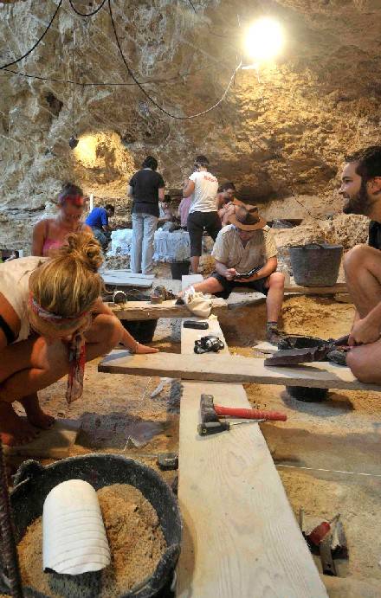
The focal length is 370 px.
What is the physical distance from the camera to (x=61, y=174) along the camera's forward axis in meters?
10.8

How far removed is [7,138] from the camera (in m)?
11.4

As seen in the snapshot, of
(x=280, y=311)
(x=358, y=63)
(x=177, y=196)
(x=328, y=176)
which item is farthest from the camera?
(x=177, y=196)

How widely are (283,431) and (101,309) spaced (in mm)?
1381

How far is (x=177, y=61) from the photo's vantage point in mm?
6980

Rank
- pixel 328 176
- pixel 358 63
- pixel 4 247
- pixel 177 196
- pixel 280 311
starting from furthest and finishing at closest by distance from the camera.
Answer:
pixel 4 247
pixel 177 196
pixel 328 176
pixel 358 63
pixel 280 311

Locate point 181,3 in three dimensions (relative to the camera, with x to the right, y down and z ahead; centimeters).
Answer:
(-15, -491, 620)

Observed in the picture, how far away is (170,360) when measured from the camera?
2.43 meters

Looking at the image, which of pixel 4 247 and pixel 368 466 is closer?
pixel 368 466

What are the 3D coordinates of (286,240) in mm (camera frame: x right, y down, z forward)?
(1562, -961, 6090)

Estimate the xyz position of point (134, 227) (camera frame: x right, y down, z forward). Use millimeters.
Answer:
(-949, -1221, 6340)

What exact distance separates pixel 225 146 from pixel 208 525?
26.3 ft

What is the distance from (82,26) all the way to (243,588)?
9357 millimetres

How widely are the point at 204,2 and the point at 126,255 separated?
14.7 feet

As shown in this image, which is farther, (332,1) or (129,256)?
(129,256)

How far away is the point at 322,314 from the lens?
470 cm

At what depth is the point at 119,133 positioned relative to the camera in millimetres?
9594

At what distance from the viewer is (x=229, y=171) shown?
8.58m

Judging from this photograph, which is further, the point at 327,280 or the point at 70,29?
the point at 70,29

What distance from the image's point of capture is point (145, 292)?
5.14 meters

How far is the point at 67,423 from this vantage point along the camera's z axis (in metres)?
2.26

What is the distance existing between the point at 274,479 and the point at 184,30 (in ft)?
24.3

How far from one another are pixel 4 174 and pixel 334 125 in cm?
976
